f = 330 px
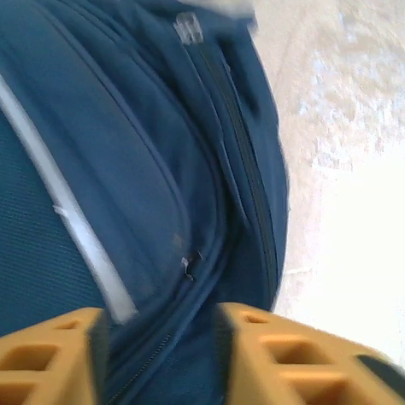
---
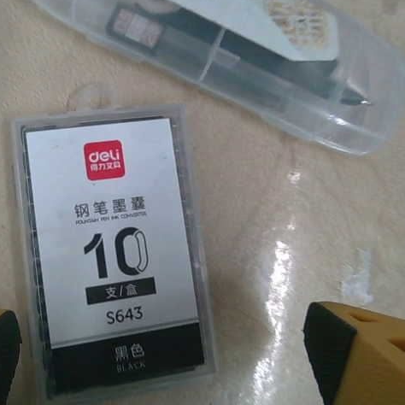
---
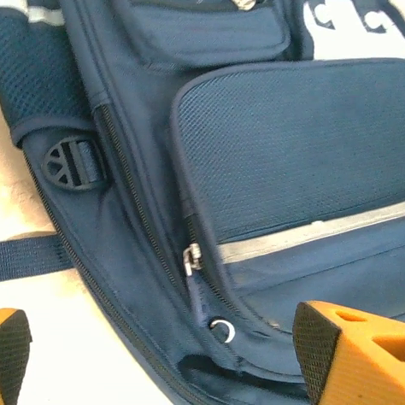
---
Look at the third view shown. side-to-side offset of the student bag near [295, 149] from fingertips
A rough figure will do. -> 82 millimetres to the right
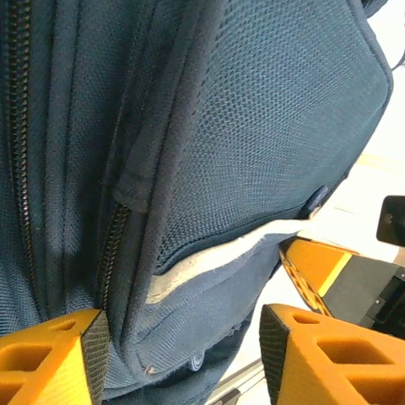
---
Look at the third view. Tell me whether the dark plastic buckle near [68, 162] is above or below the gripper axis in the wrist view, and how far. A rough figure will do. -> 9 millimetres up
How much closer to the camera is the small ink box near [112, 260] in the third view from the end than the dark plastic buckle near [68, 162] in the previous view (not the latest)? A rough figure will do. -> 82 millimetres
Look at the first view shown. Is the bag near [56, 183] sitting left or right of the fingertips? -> left
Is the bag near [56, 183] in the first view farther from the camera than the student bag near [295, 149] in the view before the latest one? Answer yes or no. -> no
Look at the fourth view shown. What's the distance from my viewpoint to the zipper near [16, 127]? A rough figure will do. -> about 79 millimetres
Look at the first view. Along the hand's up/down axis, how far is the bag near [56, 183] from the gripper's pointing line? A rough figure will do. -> 4 millimetres up
